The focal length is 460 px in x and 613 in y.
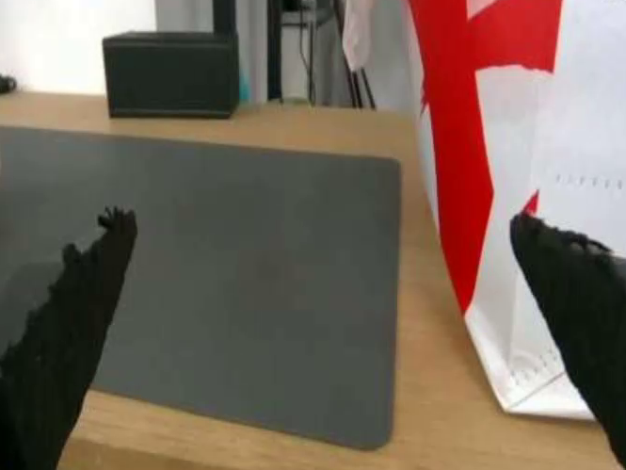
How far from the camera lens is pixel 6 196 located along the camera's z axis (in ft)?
1.364

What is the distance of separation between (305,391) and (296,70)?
1.897 m

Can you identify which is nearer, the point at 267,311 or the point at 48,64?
the point at 267,311

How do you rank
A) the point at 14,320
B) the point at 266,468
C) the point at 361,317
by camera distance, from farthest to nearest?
the point at 361,317 > the point at 266,468 > the point at 14,320

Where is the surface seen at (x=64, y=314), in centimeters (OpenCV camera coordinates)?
(-5.2, 1.2, 9.3)

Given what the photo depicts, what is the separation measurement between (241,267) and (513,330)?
0.551 ft

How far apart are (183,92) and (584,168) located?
630mm

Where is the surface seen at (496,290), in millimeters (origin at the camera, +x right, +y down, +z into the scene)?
(84, 19, 217)

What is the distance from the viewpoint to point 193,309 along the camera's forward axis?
26.3 cm

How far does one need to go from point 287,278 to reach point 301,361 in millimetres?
72

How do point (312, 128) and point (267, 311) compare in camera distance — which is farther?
point (312, 128)

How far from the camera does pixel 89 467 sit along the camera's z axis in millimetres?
190

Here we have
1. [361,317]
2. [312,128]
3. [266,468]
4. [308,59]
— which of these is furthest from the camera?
[308,59]

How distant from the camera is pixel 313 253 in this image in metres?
0.324

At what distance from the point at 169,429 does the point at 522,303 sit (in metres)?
0.157

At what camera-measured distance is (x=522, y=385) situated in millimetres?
202

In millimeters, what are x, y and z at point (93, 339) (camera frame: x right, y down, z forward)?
(-51, 18, 104)

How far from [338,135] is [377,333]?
397 millimetres

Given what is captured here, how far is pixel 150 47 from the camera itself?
2.283ft

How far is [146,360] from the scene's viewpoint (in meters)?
0.225

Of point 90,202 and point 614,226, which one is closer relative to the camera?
point 614,226

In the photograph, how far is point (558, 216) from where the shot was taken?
204 millimetres

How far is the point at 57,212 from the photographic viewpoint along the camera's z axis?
0.388 metres
